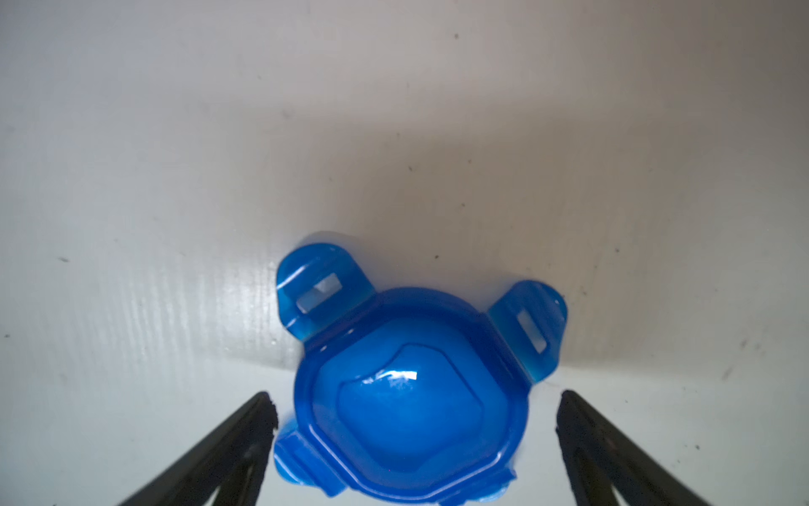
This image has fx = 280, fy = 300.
How far must the fingertips go to be at the blue lid? Tell me briefly. -> 0.013 m from the fingertips.
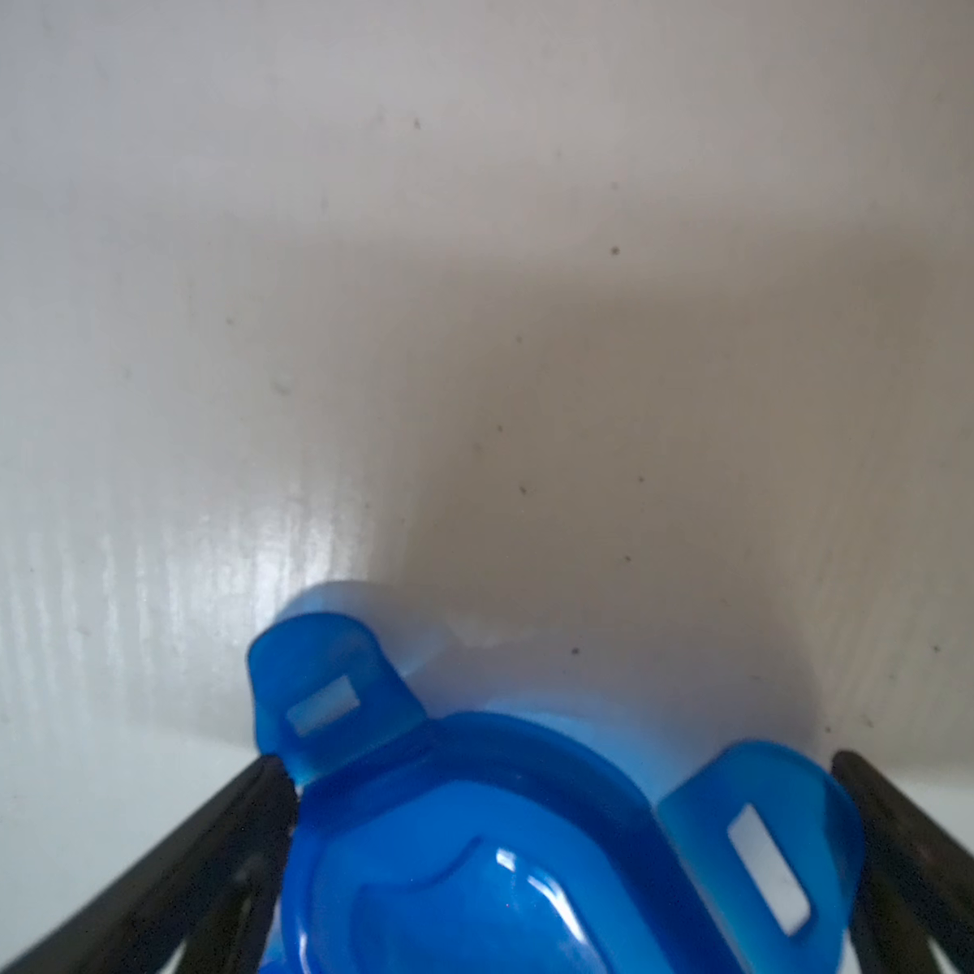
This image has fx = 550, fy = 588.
How far must the fingertips go to be at the blue four-tab lid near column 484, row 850? Tell me briefly. -> 0.014 m from the fingertips.
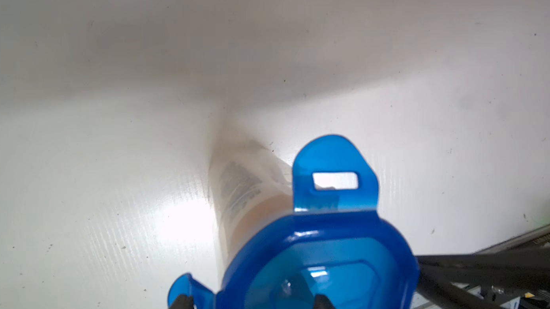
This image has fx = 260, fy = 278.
How far must the fingertips go to be at the lid? Tell me briefly. -> 0.034 m from the fingertips.
